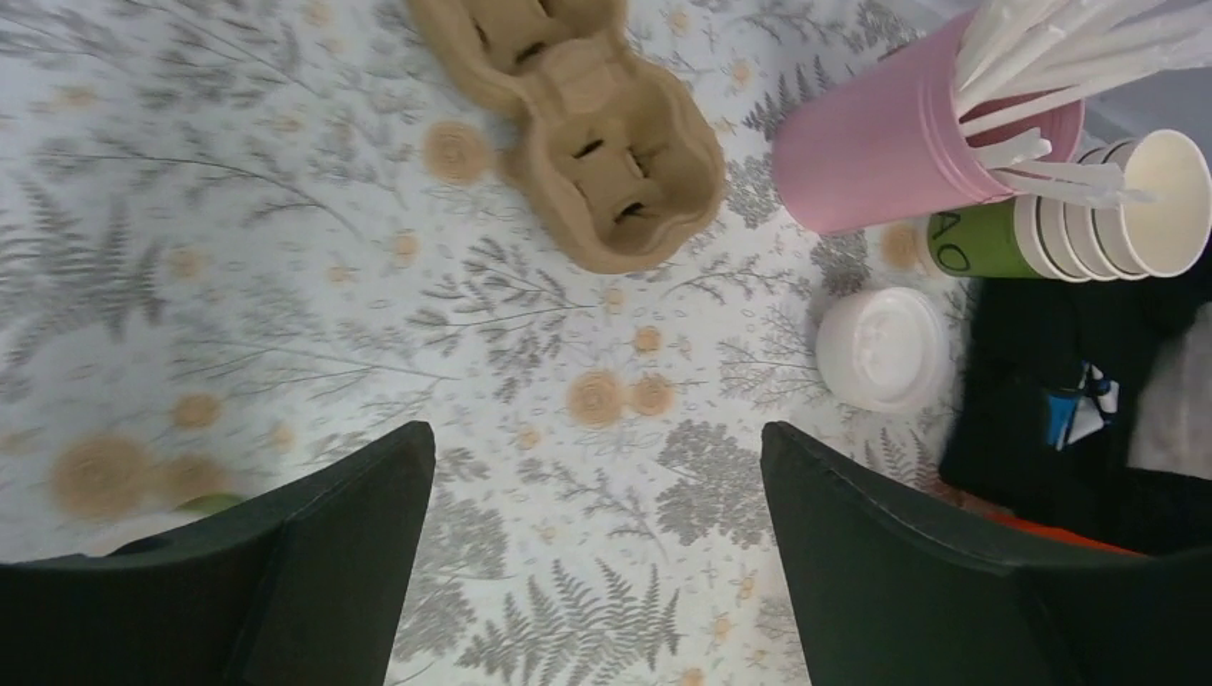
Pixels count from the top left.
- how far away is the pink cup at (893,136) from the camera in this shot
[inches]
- It's roughly 14.0 in from the lens.
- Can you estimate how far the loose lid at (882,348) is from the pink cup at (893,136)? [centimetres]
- 16.2 cm
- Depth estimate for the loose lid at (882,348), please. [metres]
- 0.454 m or so.
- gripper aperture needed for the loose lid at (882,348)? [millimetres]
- I'd say 107 mm.
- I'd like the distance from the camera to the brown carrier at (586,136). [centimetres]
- 35.8 cm, roughly.
